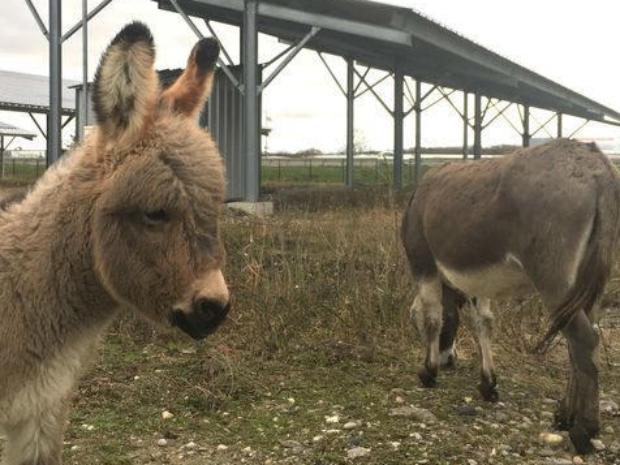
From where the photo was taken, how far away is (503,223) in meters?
4.67

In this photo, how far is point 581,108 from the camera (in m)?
34.0

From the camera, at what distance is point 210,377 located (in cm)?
541

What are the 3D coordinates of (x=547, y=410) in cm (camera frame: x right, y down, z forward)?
(181, 136, 511)

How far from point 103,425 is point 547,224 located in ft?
10.8

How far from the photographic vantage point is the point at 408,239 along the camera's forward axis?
19.5 ft

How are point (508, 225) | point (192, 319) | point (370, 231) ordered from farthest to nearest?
1. point (370, 231)
2. point (508, 225)
3. point (192, 319)

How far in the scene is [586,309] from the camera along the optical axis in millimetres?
4488

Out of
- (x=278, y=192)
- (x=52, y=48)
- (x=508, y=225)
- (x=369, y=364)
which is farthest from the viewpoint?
(x=278, y=192)

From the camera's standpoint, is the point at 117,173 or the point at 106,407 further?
the point at 106,407

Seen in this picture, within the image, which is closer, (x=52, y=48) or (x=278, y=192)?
(x=52, y=48)

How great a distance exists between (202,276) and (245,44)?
12.7 metres

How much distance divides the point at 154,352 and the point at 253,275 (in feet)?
4.14

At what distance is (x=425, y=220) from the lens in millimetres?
5637

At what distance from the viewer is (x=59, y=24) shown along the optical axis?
13867 millimetres

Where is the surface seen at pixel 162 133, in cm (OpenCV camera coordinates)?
(-56, -37, 252)

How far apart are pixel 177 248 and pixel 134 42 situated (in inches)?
29.9

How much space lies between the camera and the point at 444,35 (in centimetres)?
1641

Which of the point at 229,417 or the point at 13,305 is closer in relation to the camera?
the point at 13,305

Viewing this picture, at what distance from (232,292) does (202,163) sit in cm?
452

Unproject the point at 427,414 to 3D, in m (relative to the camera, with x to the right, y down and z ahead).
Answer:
(0.86, 1.34, 4.92)

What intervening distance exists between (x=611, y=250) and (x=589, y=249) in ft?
0.54

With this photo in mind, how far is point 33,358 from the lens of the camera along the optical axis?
262cm
